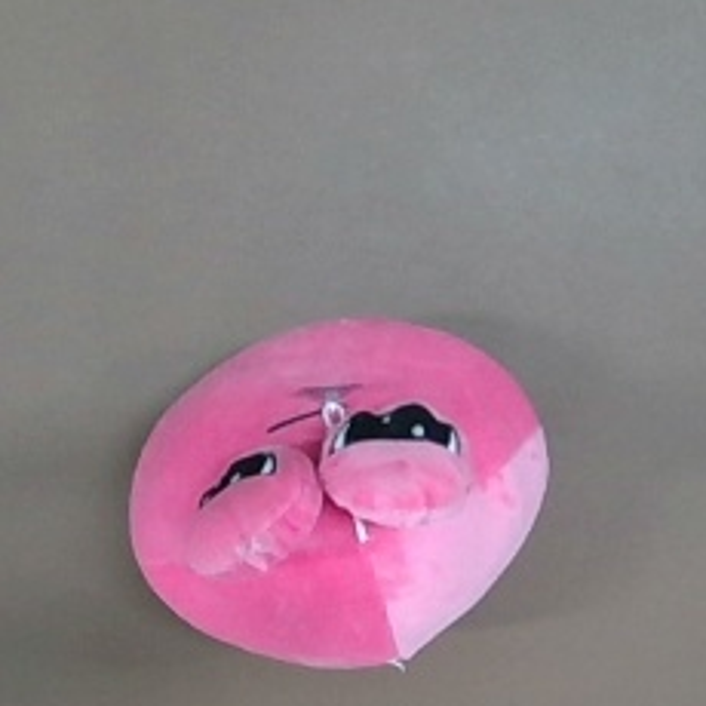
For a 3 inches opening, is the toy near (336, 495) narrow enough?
No.
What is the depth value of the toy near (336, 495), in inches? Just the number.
17.0
